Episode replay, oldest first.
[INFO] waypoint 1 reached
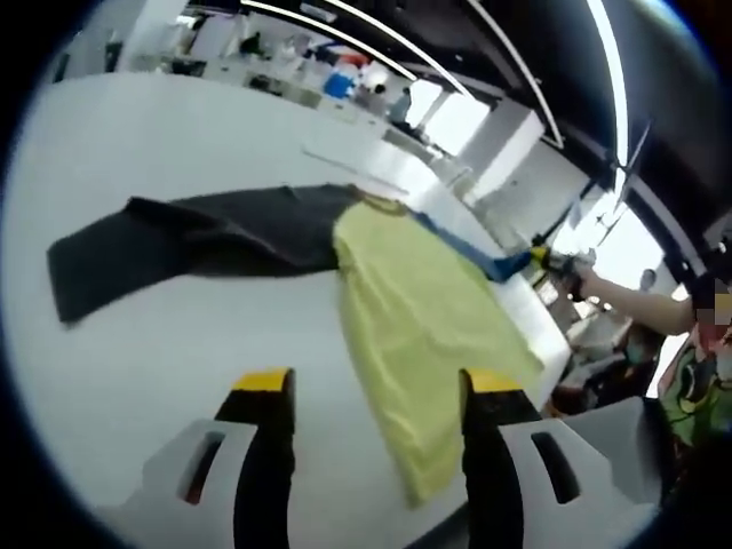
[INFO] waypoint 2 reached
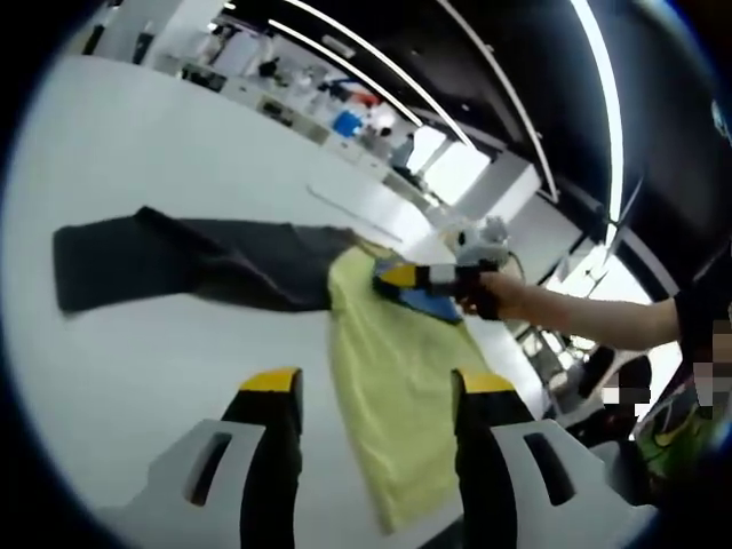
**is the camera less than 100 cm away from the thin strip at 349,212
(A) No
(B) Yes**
(B) Yes

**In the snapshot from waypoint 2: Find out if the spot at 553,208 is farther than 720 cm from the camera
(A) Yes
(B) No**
(B) No

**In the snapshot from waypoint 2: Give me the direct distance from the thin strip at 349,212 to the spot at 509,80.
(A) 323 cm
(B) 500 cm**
(A) 323 cm

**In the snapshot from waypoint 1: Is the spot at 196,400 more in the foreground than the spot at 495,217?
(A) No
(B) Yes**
(B) Yes

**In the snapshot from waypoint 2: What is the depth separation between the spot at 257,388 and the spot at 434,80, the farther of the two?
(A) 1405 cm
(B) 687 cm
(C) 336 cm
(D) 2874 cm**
(C) 336 cm

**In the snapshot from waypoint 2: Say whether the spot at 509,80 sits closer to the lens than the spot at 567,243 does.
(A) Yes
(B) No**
(A) Yes

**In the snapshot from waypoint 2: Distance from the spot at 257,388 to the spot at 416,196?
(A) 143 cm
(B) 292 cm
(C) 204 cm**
(B) 292 cm

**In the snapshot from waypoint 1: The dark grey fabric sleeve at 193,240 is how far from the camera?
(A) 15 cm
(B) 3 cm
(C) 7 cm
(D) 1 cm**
(A) 15 cm

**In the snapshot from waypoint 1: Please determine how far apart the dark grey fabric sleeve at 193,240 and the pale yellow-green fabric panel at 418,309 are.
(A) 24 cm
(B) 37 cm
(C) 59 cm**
(A) 24 cm

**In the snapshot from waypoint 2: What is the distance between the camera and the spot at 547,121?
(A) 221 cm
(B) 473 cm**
(A) 221 cm

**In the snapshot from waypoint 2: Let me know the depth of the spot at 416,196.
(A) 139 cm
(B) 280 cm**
(B) 280 cm

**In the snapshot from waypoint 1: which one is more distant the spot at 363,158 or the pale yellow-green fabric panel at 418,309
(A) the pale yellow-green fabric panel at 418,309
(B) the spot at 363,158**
(B) the spot at 363,158

